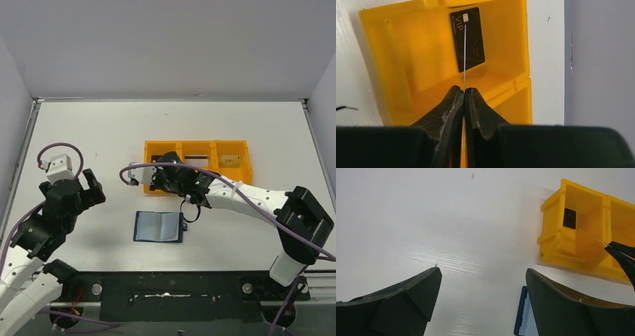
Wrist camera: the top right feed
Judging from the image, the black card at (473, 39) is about 0.085 m long.
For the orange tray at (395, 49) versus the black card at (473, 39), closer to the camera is the orange tray.
